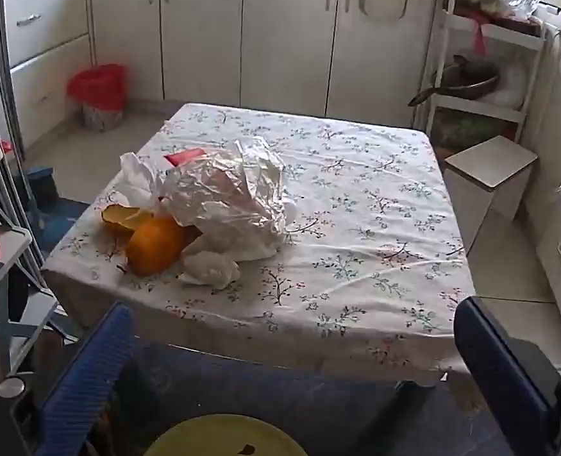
Query: Quick one: the point at 111,323 or the point at 263,430, which is farther out from the camera?
Result: The point at 263,430.
Query: At what distance from the camera does the point at 165,369 appear? (Unit: inches)
Result: 30.8 inches.
Query: what's the gap in depth from the point at 338,240 to the point at 408,186
(Unit: inches)
Result: 4.0 inches.
